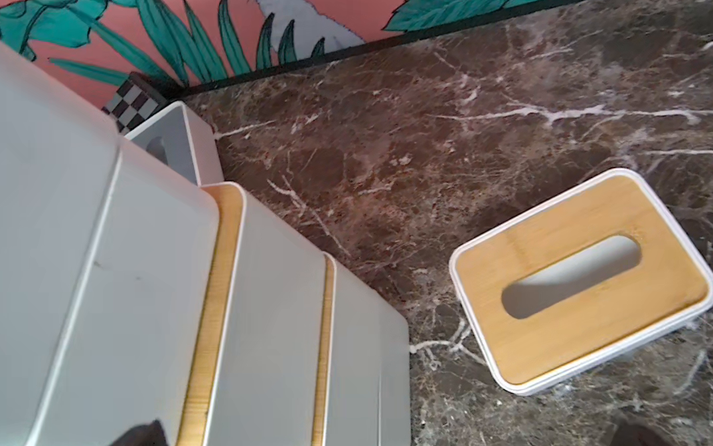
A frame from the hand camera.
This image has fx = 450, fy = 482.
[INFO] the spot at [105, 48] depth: 69.2 cm
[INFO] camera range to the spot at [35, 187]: 14.4 cm
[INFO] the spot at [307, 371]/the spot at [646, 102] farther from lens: the spot at [646, 102]
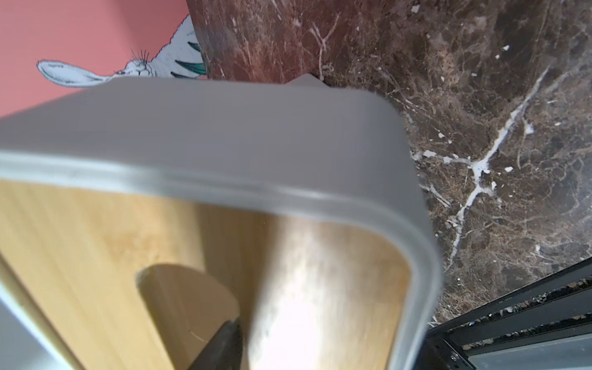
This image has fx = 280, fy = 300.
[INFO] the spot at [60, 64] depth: 51.8 cm
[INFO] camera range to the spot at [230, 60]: 54.1 cm
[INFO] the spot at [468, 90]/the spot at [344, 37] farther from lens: the spot at [344, 37]
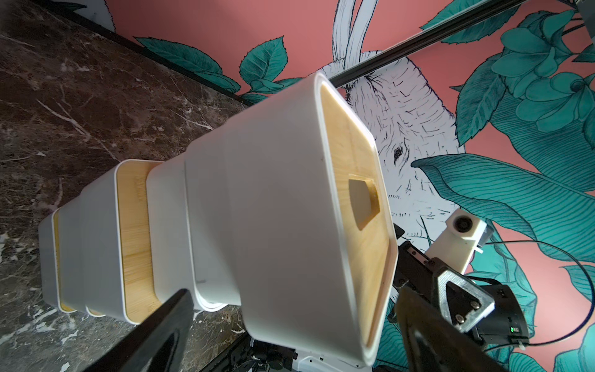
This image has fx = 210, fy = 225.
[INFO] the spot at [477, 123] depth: 60.6 cm
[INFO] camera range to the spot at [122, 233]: 17.0 cm
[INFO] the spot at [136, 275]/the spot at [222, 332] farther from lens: the spot at [222, 332]
